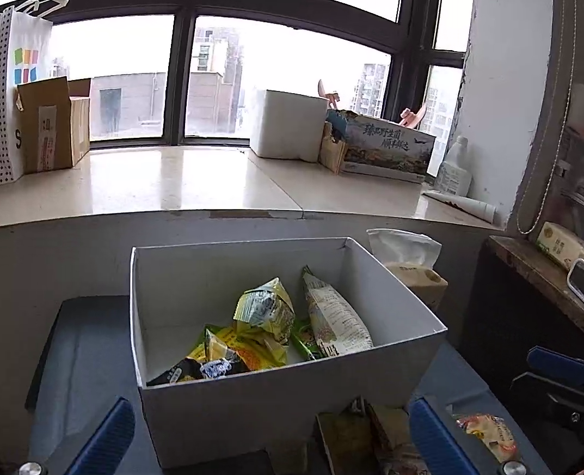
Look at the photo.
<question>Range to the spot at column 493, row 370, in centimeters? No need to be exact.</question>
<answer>107 centimeters</answer>
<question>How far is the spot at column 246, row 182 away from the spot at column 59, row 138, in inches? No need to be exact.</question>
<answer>17 inches</answer>
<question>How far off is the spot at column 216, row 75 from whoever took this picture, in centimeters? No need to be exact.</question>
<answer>90 centimeters</answer>
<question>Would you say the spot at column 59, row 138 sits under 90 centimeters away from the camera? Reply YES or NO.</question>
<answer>YES</answer>
